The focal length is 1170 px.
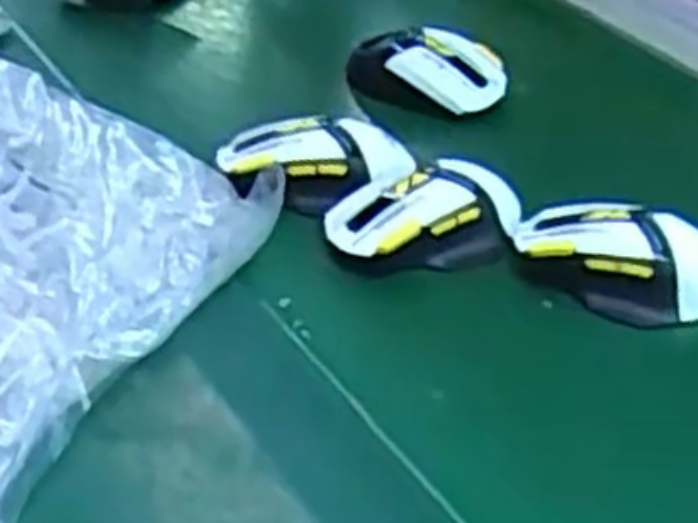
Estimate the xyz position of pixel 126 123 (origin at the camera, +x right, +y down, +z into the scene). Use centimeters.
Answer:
(-13.7, -8.5, 72.4)

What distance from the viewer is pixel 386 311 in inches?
24.85

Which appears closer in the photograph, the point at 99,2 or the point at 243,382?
the point at 243,382

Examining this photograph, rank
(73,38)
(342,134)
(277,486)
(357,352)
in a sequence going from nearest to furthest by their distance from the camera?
(277,486), (357,352), (342,134), (73,38)

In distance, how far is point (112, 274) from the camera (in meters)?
0.601

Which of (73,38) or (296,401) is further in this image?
(73,38)

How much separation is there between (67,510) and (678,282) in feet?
1.084

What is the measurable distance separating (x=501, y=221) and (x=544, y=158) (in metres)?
0.428

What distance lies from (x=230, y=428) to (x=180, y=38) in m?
0.492

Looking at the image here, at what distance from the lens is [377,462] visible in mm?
546

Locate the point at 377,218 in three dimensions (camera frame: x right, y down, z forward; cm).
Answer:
(1.6, -2.4, 65.7)

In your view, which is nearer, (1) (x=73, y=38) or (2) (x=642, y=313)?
(2) (x=642, y=313)

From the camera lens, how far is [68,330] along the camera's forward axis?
1.858 feet

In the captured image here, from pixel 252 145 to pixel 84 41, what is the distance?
0.352m

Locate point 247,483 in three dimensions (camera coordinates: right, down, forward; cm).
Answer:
(-4.6, 10.1, 53.9)

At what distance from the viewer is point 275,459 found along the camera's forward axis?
55.1 cm

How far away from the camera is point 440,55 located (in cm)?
80.9

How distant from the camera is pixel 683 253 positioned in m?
0.621

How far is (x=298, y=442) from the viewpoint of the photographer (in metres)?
0.556

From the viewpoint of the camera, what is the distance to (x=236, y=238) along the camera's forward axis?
0.644 metres

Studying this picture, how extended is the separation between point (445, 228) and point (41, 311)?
0.738 ft

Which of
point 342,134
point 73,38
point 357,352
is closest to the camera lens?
point 357,352

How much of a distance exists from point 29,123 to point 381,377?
279mm
